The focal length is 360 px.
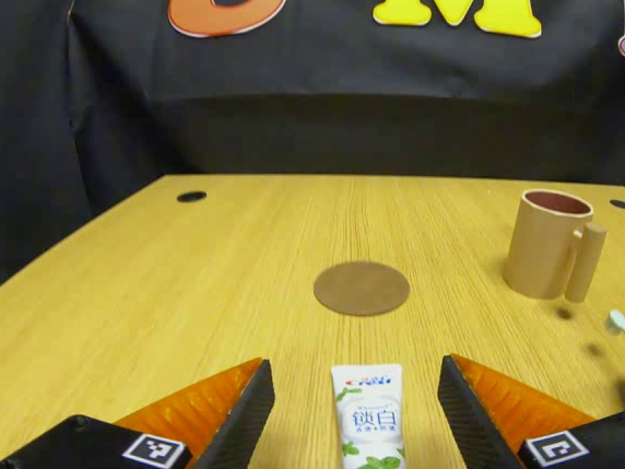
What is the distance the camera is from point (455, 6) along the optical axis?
18.77 inches

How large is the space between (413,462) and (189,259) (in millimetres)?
320

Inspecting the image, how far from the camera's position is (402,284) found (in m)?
0.319

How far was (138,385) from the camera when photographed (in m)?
0.208

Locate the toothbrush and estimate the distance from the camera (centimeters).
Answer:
(624, 326), 18.4 centimeters

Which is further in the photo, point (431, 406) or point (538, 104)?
point (538, 104)

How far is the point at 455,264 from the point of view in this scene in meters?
0.353

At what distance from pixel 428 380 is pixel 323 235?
257 mm

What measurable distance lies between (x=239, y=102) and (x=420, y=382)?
59.0 centimetres

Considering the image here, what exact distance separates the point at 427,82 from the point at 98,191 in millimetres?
724

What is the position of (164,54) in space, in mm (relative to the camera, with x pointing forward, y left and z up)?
(557, 304, 391)

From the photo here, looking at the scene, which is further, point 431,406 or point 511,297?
point 511,297

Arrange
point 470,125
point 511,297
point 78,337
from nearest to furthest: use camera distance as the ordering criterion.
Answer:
1. point 78,337
2. point 511,297
3. point 470,125

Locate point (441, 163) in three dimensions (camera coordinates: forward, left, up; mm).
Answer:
(624, -246, 156)

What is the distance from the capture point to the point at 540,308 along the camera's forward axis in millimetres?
264

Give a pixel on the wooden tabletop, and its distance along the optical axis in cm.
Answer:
(190,302), 30.5 cm

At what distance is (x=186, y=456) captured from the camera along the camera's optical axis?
0.072m

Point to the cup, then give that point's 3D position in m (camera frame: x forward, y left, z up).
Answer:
(551,245), at (0.251, -0.205, -0.012)

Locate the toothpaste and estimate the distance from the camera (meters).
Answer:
(370, 457), 0.145 meters

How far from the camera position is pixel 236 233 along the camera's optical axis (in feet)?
1.449

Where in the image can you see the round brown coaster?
(362, 288)

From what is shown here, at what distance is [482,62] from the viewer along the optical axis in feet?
1.698
